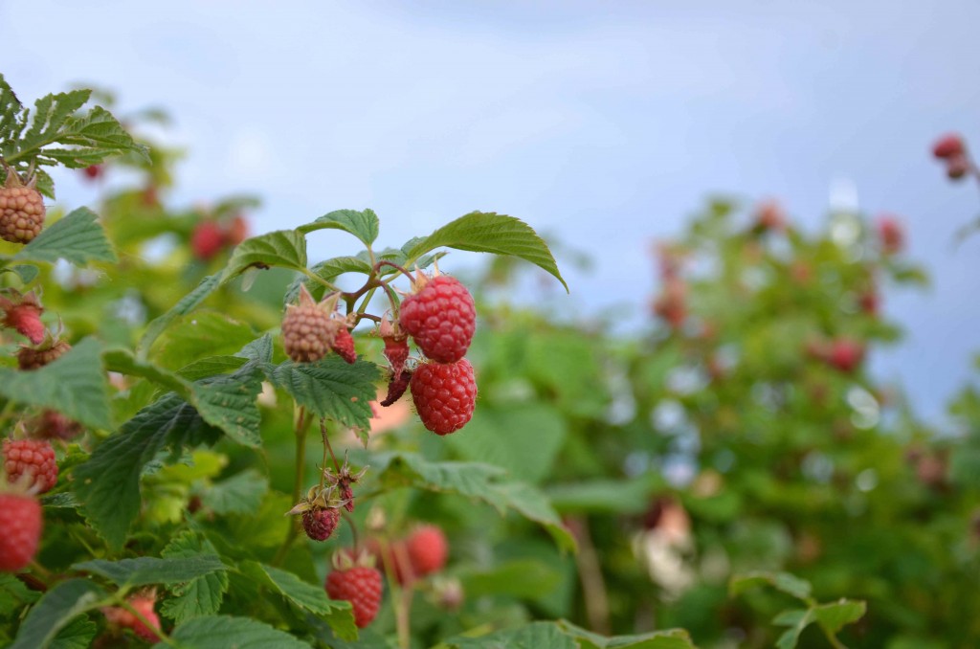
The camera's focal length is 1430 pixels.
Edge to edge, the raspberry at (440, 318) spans 0.020 meters.
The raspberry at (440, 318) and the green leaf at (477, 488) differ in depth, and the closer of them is the raspberry.
